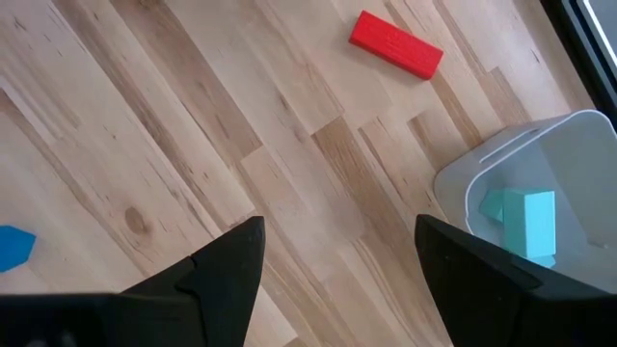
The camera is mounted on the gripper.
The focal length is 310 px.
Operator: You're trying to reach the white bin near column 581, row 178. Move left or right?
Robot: right
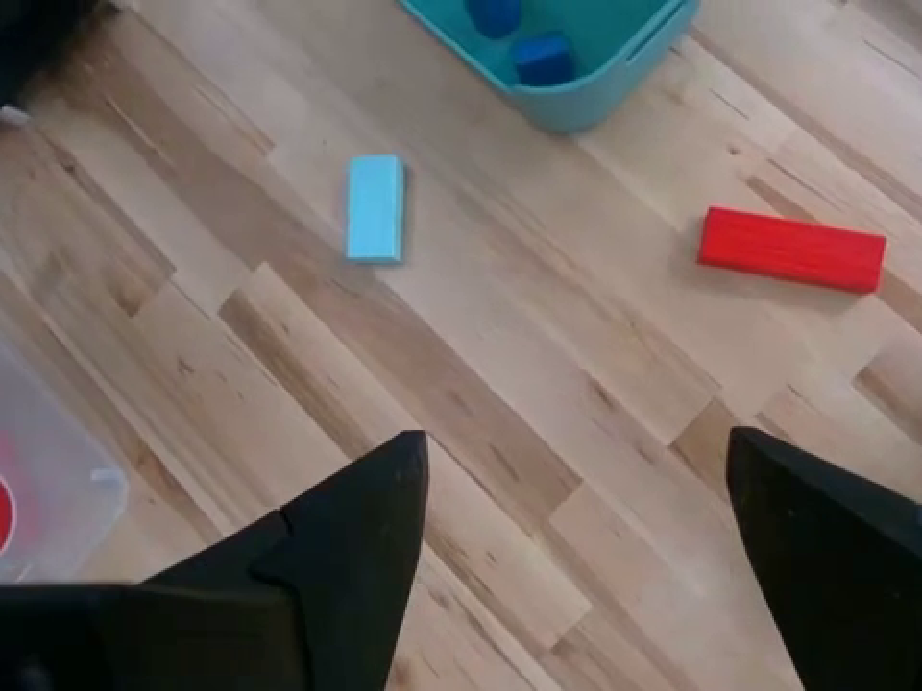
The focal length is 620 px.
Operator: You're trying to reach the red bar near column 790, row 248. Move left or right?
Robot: right
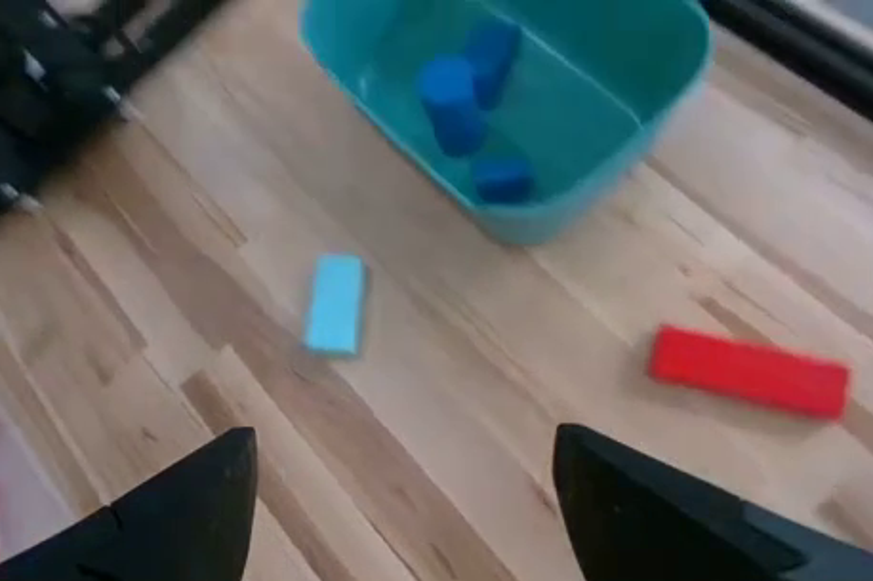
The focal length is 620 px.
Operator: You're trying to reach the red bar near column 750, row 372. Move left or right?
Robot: right
